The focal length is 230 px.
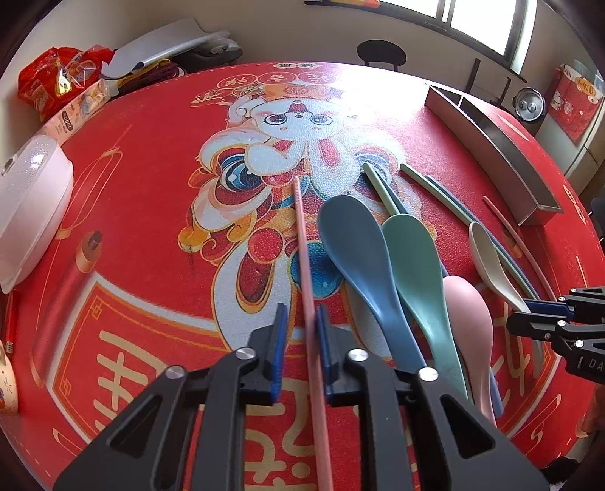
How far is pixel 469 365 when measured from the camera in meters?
0.100

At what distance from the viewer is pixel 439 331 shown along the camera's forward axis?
11.0 centimetres

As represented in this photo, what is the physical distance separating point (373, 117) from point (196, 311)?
0.960 feet

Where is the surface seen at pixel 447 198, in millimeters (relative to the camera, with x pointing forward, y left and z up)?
(176, -132, 47)

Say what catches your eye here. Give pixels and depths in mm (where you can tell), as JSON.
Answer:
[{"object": "white lidded container", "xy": [30, 200]}, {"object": "green spoon", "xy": [412, 257], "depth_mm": 135}, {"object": "pink chopstick", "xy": [303, 242], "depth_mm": 156}, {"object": "pink spoon", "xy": [467, 314], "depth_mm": 110}, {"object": "blue spoon", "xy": [352, 242], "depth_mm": 140}]

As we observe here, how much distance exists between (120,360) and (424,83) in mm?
693

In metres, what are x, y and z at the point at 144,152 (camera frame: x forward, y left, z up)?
(0.219, 0.192, 0.122)

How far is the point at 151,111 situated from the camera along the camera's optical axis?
286mm

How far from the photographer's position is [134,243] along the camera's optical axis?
154 millimetres

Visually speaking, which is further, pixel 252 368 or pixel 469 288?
pixel 469 288

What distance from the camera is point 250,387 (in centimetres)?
6.6

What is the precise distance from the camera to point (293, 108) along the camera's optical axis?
26.0 cm

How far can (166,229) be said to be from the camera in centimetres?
16.2

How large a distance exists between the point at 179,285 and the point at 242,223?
0.208 feet

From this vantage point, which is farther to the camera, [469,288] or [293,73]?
[293,73]

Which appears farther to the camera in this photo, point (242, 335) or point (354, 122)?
point (354, 122)

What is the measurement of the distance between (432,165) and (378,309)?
7.23 inches

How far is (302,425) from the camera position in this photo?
0.328 ft
